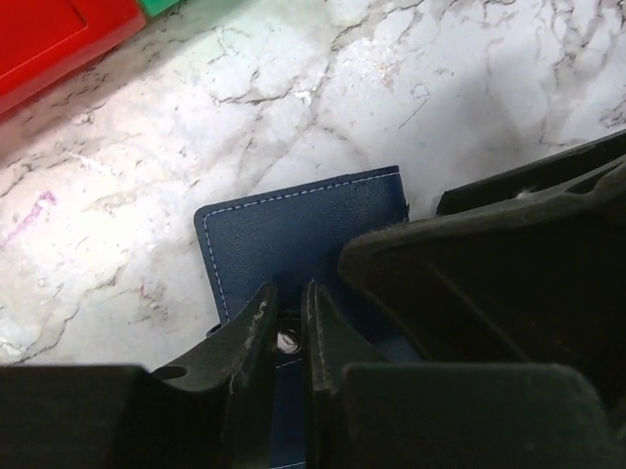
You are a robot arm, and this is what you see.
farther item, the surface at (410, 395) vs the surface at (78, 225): surface at (78, 225)
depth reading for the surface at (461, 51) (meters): 0.174
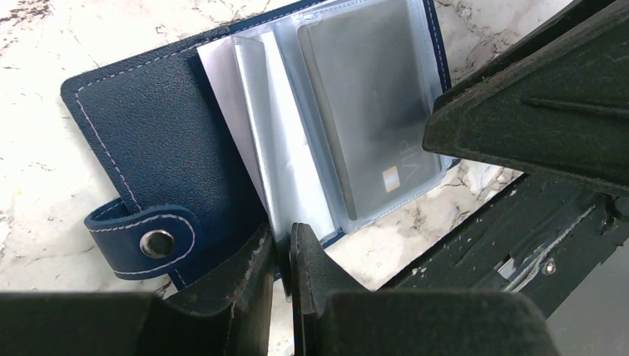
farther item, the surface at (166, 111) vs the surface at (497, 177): surface at (497, 177)
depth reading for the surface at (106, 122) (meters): 0.118
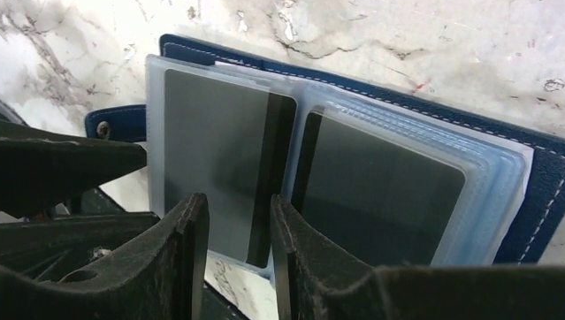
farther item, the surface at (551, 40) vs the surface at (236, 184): surface at (236, 184)
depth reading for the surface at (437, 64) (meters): 0.116
